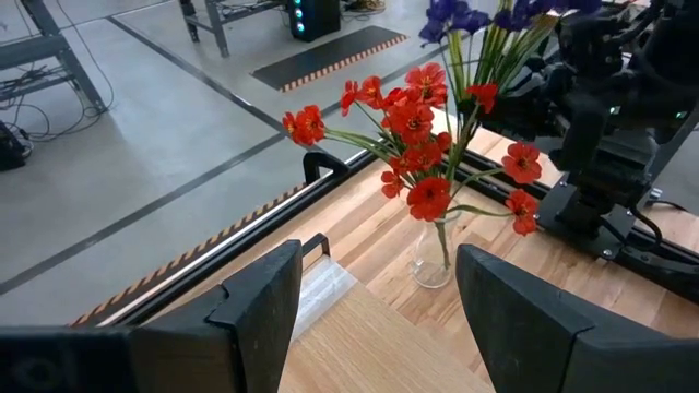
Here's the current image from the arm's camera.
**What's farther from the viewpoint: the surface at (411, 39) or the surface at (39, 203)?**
The surface at (411, 39).

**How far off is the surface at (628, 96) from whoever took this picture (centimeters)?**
~31 cm.

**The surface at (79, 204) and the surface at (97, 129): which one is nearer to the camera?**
The surface at (79, 204).

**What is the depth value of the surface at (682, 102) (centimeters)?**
~30 cm.

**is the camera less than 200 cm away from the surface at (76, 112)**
No.

